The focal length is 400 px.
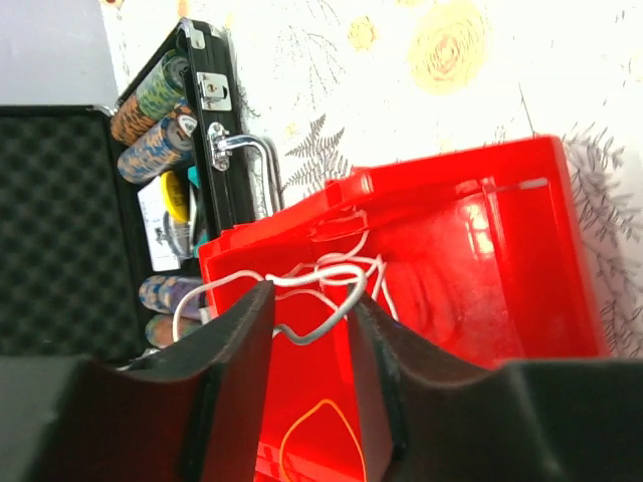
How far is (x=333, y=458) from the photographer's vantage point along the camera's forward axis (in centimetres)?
17.1

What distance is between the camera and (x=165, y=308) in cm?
40.4

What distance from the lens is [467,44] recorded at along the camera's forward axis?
0.570ft

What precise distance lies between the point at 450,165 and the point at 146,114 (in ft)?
1.051

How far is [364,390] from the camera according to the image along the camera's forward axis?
0.101m

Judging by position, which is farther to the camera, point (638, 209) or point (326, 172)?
point (326, 172)

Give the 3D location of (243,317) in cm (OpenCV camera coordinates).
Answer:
(-1.9, 1.9, 10.5)

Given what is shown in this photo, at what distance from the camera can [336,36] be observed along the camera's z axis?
0.754 feet

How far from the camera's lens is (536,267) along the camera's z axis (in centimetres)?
12.8

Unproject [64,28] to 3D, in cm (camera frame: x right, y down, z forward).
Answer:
(-33.9, -29.4, 53.0)

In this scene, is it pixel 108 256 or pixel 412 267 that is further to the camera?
pixel 108 256

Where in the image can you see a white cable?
(331, 273)

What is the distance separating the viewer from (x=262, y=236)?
0.179 meters

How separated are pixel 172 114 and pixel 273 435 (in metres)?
0.256

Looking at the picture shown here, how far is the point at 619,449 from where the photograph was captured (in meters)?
0.030

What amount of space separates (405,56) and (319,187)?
0.310 feet

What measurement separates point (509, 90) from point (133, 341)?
0.458m

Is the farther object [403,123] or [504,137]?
[403,123]
